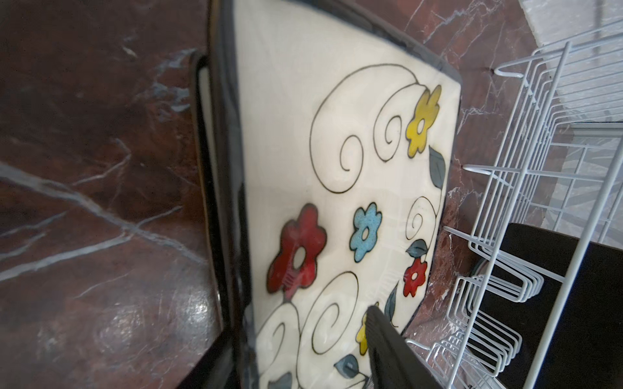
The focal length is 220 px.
| camera-nearest of the spot at pixel <58, 228> and the spot at pixel <163, 278> | The spot at pixel <58, 228> |
| viewer distance to the spot at pixel <218, 284> | 13.0 cm |
| nearest to cam (the spot at pixel <386, 259>|the spot at pixel <500, 325>) | The spot at pixel <386, 259> |
| range to the spot at pixel <347, 372> | 15.1 cm |
